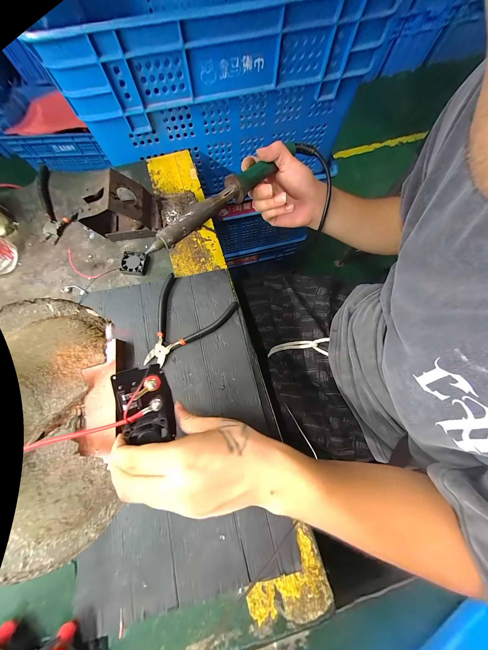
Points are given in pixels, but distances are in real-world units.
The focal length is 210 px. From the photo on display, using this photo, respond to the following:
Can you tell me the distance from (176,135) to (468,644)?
0.837 meters

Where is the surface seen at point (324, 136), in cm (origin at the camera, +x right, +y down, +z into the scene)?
(19.2, -44.8, 48.8)

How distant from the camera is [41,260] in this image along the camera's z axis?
36.0 centimetres

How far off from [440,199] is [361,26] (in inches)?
14.05

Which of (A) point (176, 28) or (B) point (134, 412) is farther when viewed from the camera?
(A) point (176, 28)

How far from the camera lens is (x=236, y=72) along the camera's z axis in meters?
0.351

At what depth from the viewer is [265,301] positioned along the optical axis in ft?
1.554

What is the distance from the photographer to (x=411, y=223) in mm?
290

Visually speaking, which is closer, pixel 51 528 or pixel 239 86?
pixel 51 528

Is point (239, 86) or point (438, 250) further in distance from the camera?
point (239, 86)

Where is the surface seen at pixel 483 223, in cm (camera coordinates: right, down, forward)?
(19.2, -8.2, 16.5)

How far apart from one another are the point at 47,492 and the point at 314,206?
18.28 inches

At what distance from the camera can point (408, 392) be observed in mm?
235

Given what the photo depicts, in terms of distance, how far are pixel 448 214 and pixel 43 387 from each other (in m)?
0.489

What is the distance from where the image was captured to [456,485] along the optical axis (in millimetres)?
181

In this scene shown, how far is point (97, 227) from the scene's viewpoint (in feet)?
1.085

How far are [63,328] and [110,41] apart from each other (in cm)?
40.5

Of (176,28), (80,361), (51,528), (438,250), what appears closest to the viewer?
(51,528)

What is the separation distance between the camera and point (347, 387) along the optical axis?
13.81 inches

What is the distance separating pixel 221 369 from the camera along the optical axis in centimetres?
30.5

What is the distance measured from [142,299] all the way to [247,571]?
1.256 ft

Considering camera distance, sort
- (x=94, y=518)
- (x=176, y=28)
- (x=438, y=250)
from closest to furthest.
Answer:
(x=94, y=518) < (x=438, y=250) < (x=176, y=28)

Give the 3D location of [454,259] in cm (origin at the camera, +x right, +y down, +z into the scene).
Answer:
(19.4, -6.1, 18.9)
